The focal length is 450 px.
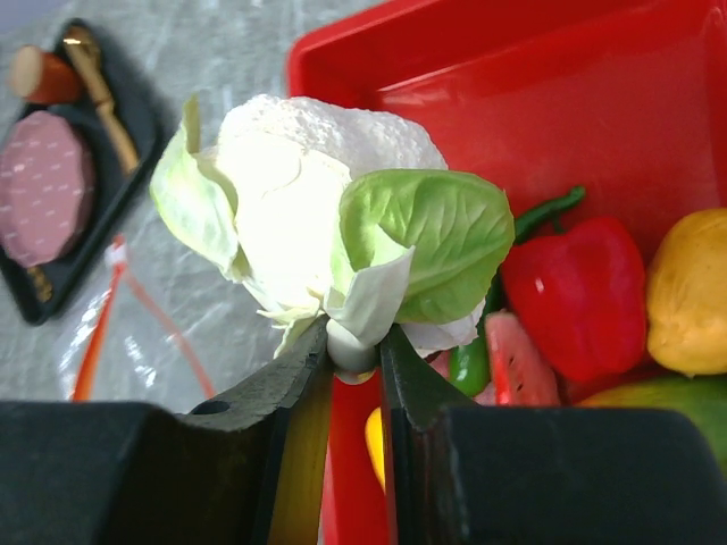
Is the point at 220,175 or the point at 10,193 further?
the point at 10,193

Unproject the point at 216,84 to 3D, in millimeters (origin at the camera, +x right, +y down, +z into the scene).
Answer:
(-162, -193, 461)

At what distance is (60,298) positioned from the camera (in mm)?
556

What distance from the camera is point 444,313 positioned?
0.137 m

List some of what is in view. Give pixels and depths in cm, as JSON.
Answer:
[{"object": "white-green leafy vegetable", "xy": [304, 223], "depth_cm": 12.5}]

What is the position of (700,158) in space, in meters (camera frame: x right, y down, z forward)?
(0.202, -0.069, 0.272)

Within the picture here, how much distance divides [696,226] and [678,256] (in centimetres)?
2.0

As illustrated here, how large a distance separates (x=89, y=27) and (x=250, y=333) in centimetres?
42.4

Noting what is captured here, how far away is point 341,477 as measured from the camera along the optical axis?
0.305 metres

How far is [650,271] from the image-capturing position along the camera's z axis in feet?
0.838

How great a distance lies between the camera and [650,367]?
0.269m

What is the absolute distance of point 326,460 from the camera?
30.1 cm

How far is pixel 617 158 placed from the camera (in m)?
0.292

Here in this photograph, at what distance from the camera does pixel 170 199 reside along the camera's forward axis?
0.139 meters

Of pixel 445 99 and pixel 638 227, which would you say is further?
pixel 445 99

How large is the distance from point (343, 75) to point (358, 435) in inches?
10.69

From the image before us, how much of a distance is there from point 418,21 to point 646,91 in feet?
0.509

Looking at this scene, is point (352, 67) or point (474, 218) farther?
point (352, 67)
